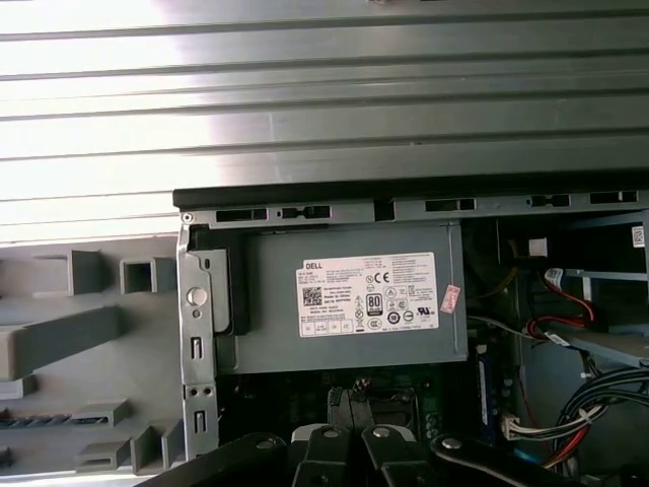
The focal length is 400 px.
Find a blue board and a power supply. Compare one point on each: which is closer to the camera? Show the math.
Blue board: pixel (487, 390), depth ≈ 33.7 cm
Power supply: pixel (345, 305), depth ≈ 22.2 cm
Comparison: 22.2 < 33.7
Closer: power supply
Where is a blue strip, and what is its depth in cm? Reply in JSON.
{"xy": [41, 418], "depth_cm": 35.9}
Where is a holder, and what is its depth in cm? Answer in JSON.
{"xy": [61, 340], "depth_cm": 28.3}
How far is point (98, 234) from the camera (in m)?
0.377
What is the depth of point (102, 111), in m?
0.381
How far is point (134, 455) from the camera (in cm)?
32.9
